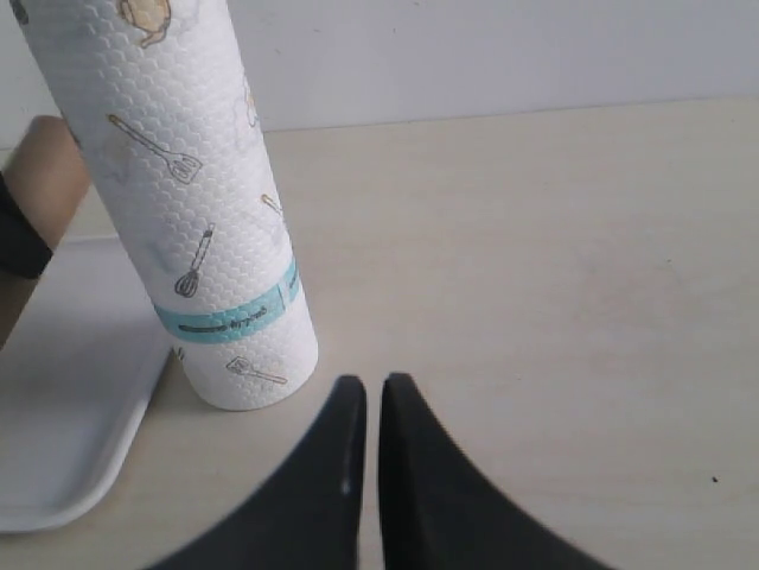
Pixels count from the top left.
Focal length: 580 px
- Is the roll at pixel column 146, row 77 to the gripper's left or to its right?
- left
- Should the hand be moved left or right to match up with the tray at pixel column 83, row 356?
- left
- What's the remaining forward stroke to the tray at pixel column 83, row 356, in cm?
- 24.8 centimetres
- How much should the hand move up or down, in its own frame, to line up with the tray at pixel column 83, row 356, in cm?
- down 12.6 centimetres
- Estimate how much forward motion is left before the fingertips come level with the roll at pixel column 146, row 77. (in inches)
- 5.3 inches
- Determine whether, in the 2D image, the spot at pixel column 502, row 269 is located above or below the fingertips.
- above
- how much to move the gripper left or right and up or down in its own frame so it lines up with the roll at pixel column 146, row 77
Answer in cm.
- left 8.7 centimetres, up 5.9 centimetres
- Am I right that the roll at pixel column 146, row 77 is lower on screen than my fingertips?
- no
